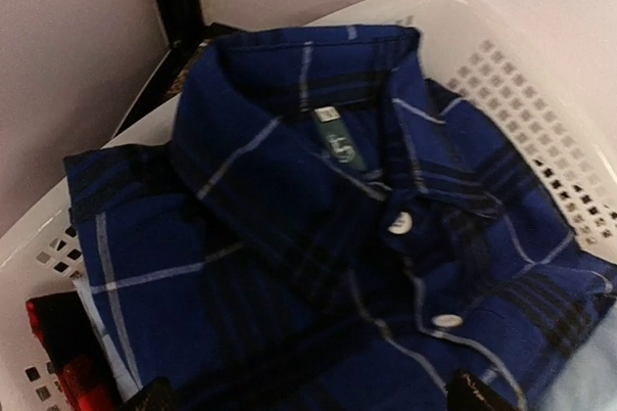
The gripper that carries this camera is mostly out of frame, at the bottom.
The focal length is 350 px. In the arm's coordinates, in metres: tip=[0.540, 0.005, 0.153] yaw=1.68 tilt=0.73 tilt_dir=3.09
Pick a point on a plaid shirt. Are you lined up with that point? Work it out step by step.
Plaid shirt: at (324, 272)
Going straight down, the gripper lands at: (300, 379)
Error right in the image ≈ 0.013 m
Error up in the image ≈ 0.043 m
Image right, in the arm's axes = (cos(yaw), sin(yaw)) = (cos(1.68), sin(1.68)) = (-0.109, 0.994)
Image up, in the arm's axes = (-sin(yaw), cos(yaw)) = (-0.994, -0.109)
Move = error right × image right + error up × image up = 0.013 × (-0.109, 0.994) + 0.043 × (-0.994, -0.109) = (-0.044, 0.008) m
Target = tip + move = (0.540, 0.005) + (-0.044, 0.008) = (0.496, 0.013) m
Length of the move = √((-0.044)² + 0.008²) = 0.045 m
Lined up (within 0.02 m)? 0.045 ≥ 0.02, so no
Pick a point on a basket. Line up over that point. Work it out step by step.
Basket: at (497, 56)
Going straight down, the gripper lands at: (300, 379)
Error right in the image ≈ 0.131 m
Error up in the image ≈ 0.176 m
Image right, in the arm's axes = (cos(yaw), sin(yaw)) = (cos(1.68), sin(1.68)) = (-0.109, 0.994)
Image up, in the arm's axes = (-sin(yaw), cos(yaw)) = (-0.994, -0.109)
Move = error right × image right + error up × image up = 0.131 × (-0.109, 0.994) + 0.176 × (-0.994, -0.109) = (-0.189, 0.111) m
Target = tip + move = (0.540, 0.005) + (-0.189, 0.111) = (0.351, 0.116) m
Length of the move = √((-0.189)² + 0.111²) = 0.219 m
Lined up already (within 0.02 m)? 0.219 ≥ 0.02, so no
